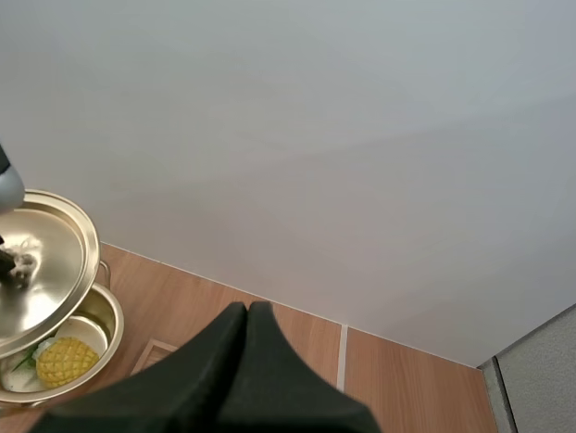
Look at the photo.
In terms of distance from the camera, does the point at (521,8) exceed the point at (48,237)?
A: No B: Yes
A: No

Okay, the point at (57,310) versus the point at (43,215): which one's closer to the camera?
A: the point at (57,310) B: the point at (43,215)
A: the point at (57,310)

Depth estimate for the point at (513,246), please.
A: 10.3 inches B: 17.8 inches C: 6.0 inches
B: 17.8 inches

